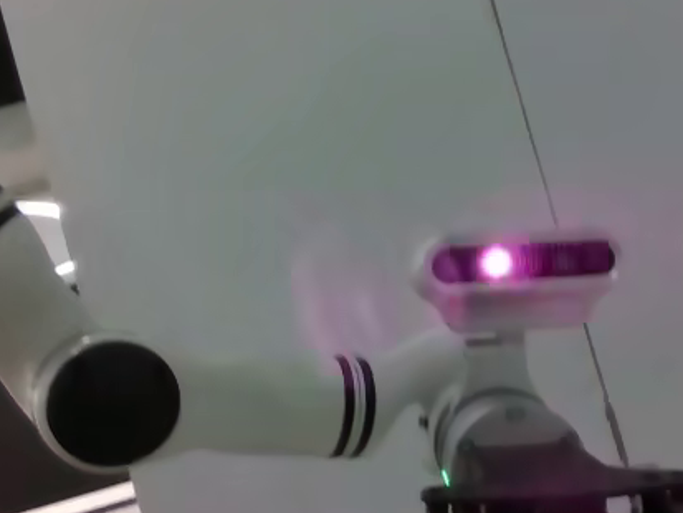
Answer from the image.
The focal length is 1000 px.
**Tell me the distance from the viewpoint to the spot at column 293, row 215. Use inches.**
31.2

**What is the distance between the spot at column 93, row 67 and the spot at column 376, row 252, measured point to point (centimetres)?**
26.4

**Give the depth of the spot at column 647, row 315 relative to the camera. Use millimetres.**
768

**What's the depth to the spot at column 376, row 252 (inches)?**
30.9

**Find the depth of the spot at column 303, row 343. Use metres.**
0.791

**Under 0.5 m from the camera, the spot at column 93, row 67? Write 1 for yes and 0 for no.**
0

